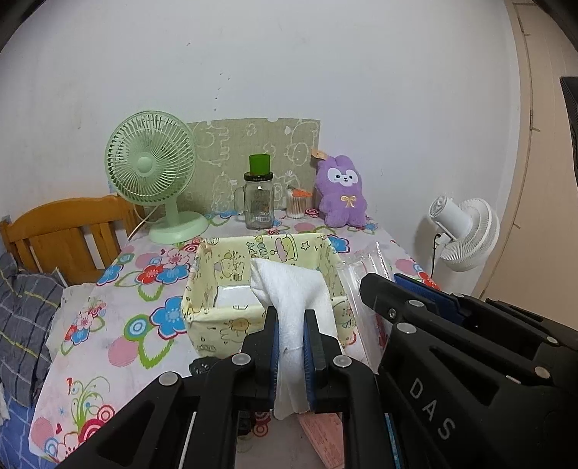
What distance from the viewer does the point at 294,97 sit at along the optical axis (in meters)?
0.60

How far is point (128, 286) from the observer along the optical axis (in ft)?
1.24

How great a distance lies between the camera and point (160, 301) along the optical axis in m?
0.35

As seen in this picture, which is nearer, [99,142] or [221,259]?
[221,259]

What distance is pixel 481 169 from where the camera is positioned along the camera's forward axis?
2.597 feet

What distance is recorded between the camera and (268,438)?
6.91 inches

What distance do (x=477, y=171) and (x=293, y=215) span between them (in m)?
0.88

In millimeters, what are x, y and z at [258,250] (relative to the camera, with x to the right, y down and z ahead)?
(-48, 24, 363)

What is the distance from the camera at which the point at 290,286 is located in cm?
12.2

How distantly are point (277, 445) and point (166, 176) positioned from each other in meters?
0.50

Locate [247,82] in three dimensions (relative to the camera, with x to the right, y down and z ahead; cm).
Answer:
(-11.5, -43.4, 56.2)

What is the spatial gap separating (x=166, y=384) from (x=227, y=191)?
26.85 inches

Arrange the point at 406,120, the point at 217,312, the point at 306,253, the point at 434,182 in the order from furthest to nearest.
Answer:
the point at 434,182
the point at 406,120
the point at 306,253
the point at 217,312

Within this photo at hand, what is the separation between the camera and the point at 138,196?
0.44 metres

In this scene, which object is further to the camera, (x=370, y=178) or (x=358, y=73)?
(x=370, y=178)

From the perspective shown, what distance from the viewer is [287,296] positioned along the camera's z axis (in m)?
0.12

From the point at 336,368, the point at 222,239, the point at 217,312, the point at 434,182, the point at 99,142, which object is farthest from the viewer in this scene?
the point at 434,182

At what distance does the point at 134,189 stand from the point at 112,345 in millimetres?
325

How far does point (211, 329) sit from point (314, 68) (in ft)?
2.29

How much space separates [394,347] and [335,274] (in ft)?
0.81

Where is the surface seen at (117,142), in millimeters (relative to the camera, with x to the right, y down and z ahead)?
(-357, -202, 373)

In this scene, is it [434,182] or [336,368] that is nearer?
[336,368]

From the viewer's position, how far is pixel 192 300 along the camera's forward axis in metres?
0.24
